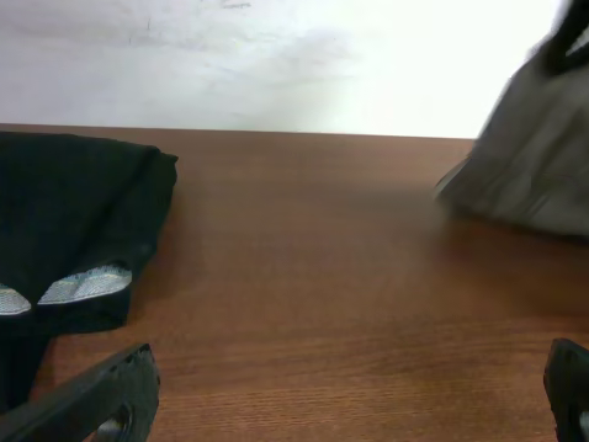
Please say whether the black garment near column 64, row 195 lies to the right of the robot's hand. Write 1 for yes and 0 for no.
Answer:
0
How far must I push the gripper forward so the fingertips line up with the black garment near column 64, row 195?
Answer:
222 mm
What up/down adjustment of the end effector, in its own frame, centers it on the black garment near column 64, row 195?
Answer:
down by 48 mm
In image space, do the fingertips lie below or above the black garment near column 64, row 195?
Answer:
below
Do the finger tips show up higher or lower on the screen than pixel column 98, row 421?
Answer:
higher
